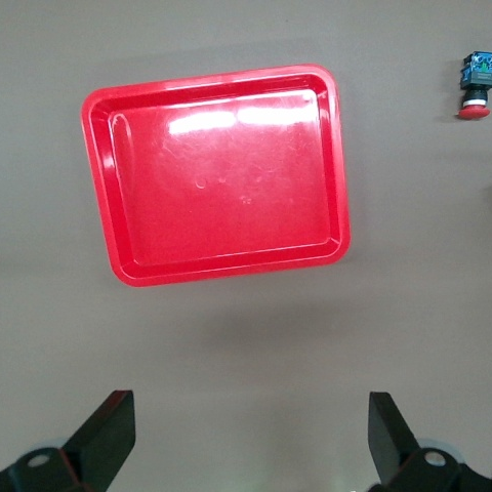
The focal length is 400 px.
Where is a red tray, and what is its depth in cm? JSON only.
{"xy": [219, 174], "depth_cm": 55.1}
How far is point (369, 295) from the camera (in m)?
0.59
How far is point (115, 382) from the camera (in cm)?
60.7
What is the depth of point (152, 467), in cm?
63.8
